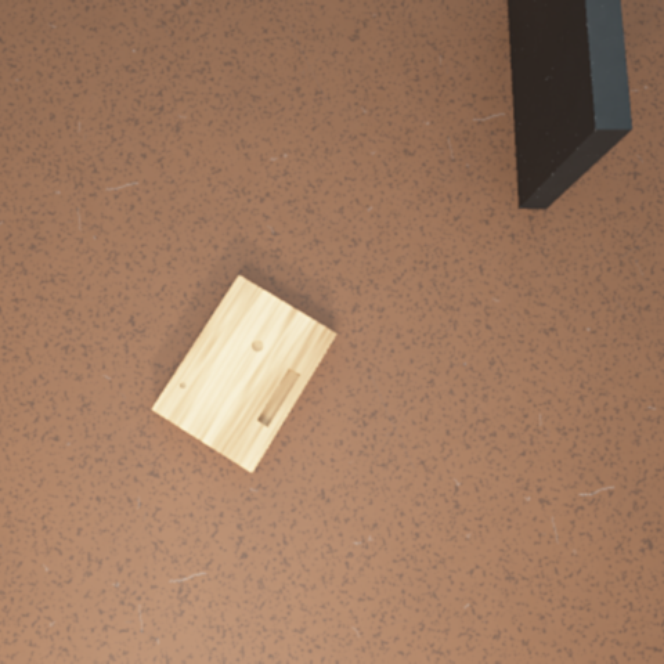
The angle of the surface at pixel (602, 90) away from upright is 90°.
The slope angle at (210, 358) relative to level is 0°.
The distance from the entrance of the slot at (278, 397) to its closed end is 0.8 cm.
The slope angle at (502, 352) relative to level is 0°.
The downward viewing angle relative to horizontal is 78°.
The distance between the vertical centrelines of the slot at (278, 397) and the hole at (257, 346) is 3.8 cm.
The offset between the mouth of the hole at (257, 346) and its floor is 0.4 cm.
